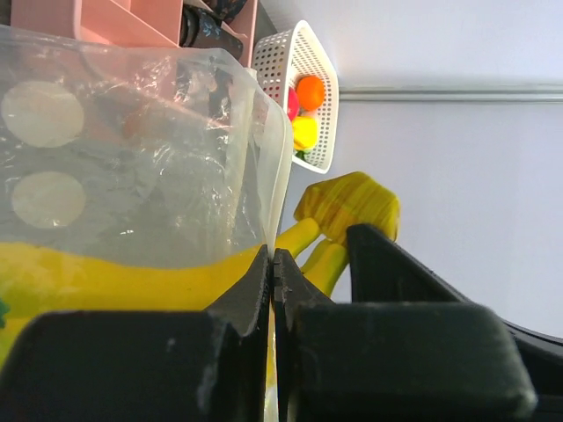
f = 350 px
Q1. Distance of point (459, 106) from camera < 100 centimetres?
A1. yes

Q2. Determine the additional camera distance of point (405, 187) over point (427, 37). No need to be exact.
A2. by 16 centimetres

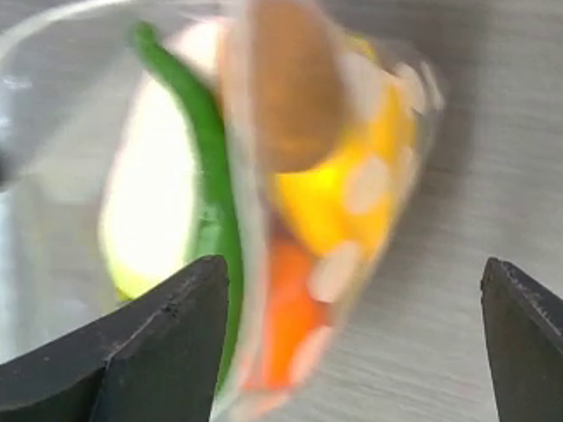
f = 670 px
Q3. Distance of point (226, 395) from camera < 20 centimetres?
A3. no

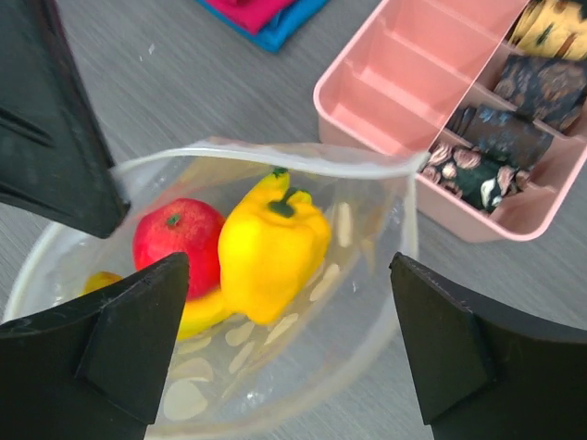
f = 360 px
Q4. Distance of point (85, 160) from camera < 8.5 centimetres?
A4. no

